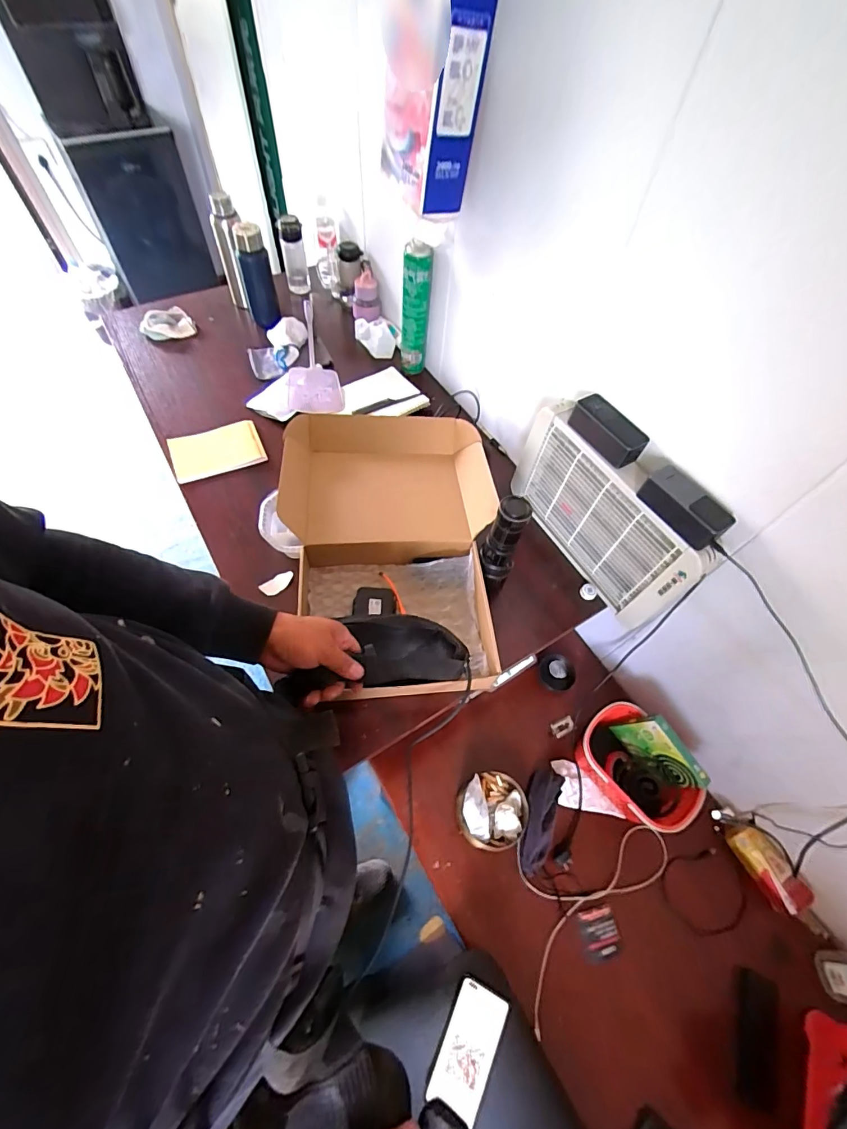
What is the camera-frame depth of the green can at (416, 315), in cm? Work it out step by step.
Edges: (419, 240), (411, 375)
Real size parallel to the image plane ≈ 32.5 cm
Size in pixels = √((419 - 411)² + (375 - 240)²) = 135 px
Focal length ≈ 450 px
Depth = focal length · real size / size in pixels = 450 · 32.5 / 135 = 108.3 cm
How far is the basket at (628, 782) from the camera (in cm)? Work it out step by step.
Edges: (593, 716), (687, 828)
Real size parallel to the image plane ≈ 30.1 cm
Size in pixels = √((687 - 593)² + (828 - 716)²) = 146 px
Depth = focal length · real size / size in pixels = 450 · 30.1 / 146 = 92.8 cm
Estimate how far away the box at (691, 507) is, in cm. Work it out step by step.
Edges: (649, 474), (720, 539)
Real size parallel to the image plane ≈ 14.5 cm
Size in pixels = √((720 - 649)² + (539 - 474)²) = 96 px
Depth = focal length · real size / size in pixels = 450 · 14.5 / 96 = 68.0 cm
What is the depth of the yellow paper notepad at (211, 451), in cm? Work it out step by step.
Edges: (171, 464), (261, 441)
Real size parallel to the image plane ≈ 20.9 cm
Size in pixels = √((261 - 171)² + (464 - 441)²) = 93 px
Depth = focal length · real size / size in pixels = 450 · 20.9 / 93 = 101.1 cm
